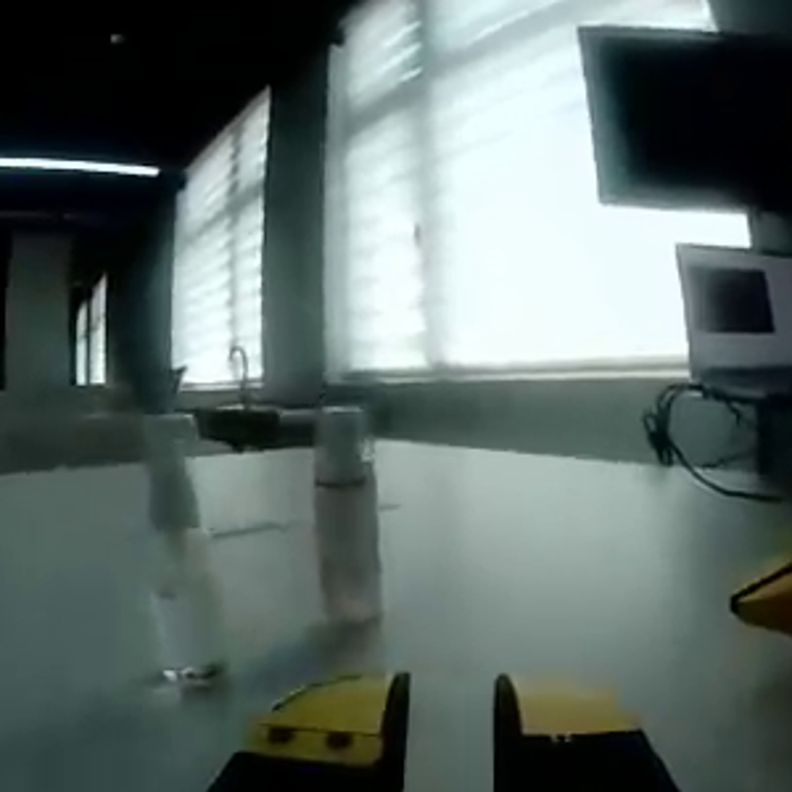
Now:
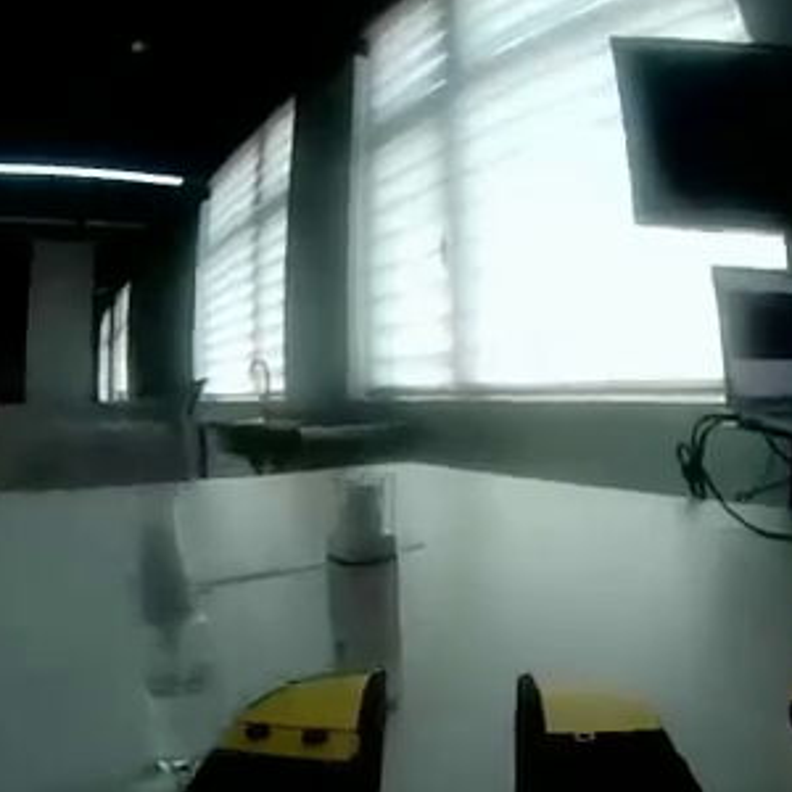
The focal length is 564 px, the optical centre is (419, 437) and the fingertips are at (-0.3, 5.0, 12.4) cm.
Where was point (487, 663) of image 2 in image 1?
[463, 628]
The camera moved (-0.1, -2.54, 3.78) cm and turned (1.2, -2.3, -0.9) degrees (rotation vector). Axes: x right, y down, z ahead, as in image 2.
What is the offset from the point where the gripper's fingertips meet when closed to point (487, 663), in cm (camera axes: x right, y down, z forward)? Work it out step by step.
Match in image 1: (463, 628)
Lens distortion: too large to triangulate
Depth ≈ 31.7 cm
Right of the camera ≈ 4.1 cm
Down from the camera ≈ 13.6 cm
Offset = (right, down, depth) - fingertips = (4.1, 13.6, 31.7) - (-0.3, 5.0, 12.4) = (4.4, 8.6, 19.3) cm
Between the fingers? no
